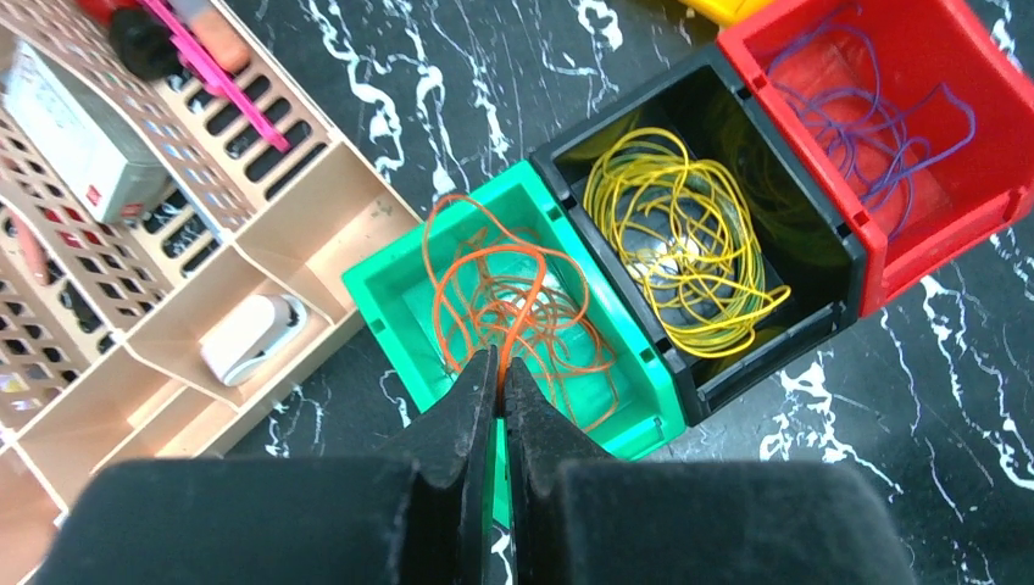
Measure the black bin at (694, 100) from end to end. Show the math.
Physical size ≈ 18.0 cm
Endpoints: (628, 95), (791, 360)
Size in pixels = √((791 - 628)² + (360 - 95)²) = 311 px
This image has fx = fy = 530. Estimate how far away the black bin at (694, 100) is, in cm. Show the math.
Distance from the camera = focal length · physical size / size in pixels = 530 · 18.0 / 311 = 30.7 cm
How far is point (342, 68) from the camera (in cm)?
38.1
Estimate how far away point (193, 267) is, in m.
0.373
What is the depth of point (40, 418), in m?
0.280
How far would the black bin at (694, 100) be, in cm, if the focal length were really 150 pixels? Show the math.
Distance from the camera = focal length · physical size / size in pixels = 150 · 18.0 / 311 = 8.7 cm
